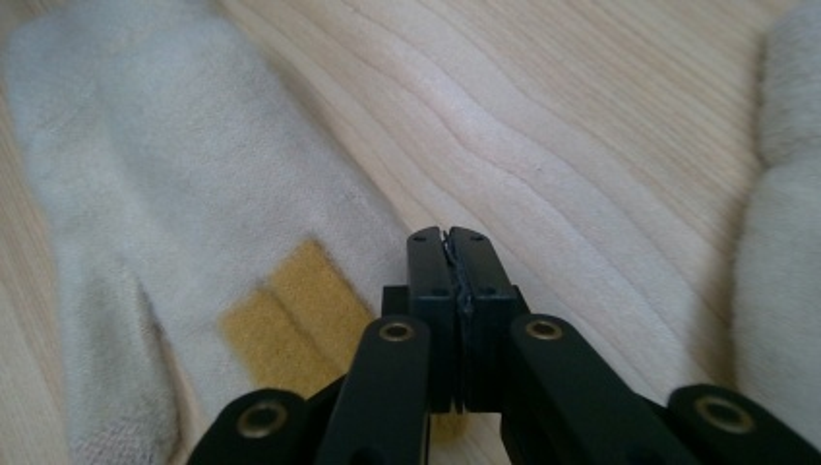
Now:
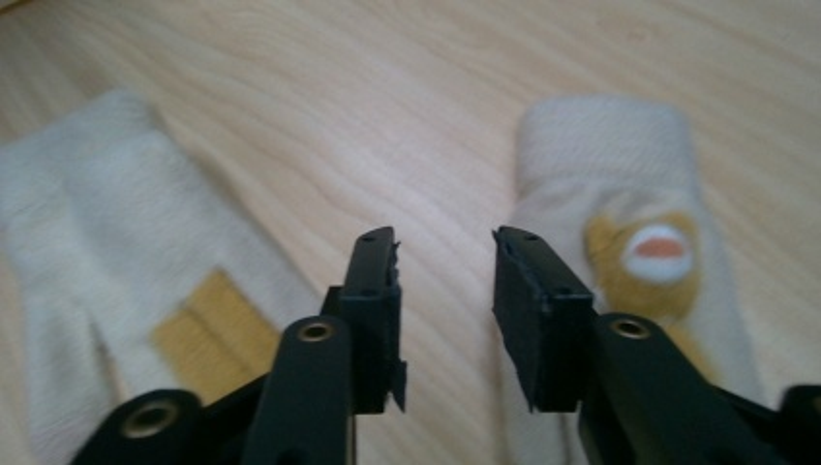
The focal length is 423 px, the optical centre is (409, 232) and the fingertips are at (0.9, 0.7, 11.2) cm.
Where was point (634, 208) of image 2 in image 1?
out of view
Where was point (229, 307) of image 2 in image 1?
[326, 295]
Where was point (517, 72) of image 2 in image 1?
out of view
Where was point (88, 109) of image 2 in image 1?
out of view
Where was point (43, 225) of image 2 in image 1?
[73, 148]
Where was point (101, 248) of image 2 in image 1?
[150, 190]
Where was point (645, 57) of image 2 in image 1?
out of view
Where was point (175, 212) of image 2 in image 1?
[251, 147]
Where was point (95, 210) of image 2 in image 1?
[140, 134]
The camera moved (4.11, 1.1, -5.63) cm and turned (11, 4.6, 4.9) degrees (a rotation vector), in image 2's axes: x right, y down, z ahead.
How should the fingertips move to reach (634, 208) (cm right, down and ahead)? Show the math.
Same point in image 1: out of view, so can't triangulate
Estimated depth ≈ 17.4 cm
Right of the camera = (x - centre x) · depth / focal length = (634 - 409) · 17.4 / 423 = 9.3 cm
Down from the camera = (y - centre y) · depth / focal length = (208 - 232) · 17.4 / 423 = -1.0 cm
Offset = (right, down, depth) - fingertips = (9.3, -1.0, 17.4) - (0.9, 0.7, 11.2) = (8.4, -1.7, 6.2) cm
Is that point where the fingertips would close? no
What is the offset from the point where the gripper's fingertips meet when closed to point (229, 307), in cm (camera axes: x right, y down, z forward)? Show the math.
Same point in image 1: (326, 295)
Lens distortion: small
With the camera's turn undone = (326, 295) rotated by (-11, -4.6, -4.9) degrees = (295, 393)
Shift in y = 393 - 307 = 86 px
Pixels from centre = 393 - 232 = 161 px
Depth = (focal length · move down - pixels from centre · move ahead) / shift = (423 · 1.1 - 161 · (-5.63)) / 86 = (465.3 - (-906.43)) / 86 = 1371.73 / 86 = 16.0 cm
Right of the camera = (x - centre x) · depth / focal length = (229 - 409) · 16.0 / 423 = -6.8 cm
Down from the camera = (y - centre y) · depth / focal length = (307 - 232) · 16.0 / 423 = 2.8 cm
Offset = (right, down, depth) - fingertips = (-6.8, 2.8, 16.0) - (0.9, 0.7, 11.2) = (-7.7, 2.1, 4.8) cm
Is that point where the fingertips would close? no
